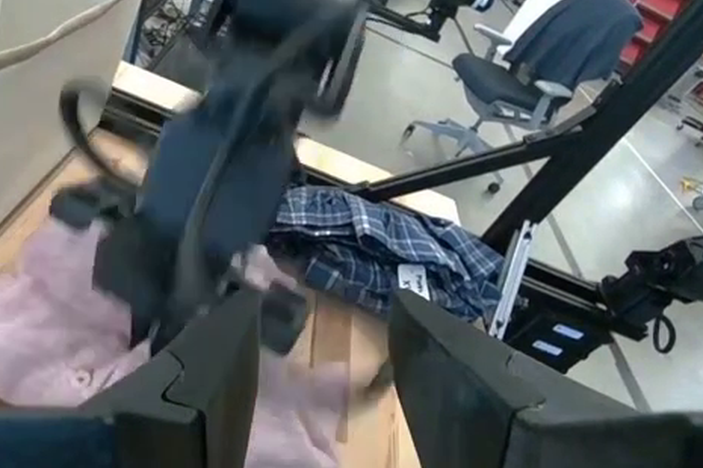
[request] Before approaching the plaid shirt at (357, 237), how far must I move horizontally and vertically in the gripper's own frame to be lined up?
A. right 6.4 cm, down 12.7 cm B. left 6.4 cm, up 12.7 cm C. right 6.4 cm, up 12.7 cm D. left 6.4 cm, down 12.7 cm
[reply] A
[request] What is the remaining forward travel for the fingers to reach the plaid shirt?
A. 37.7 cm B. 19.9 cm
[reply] A
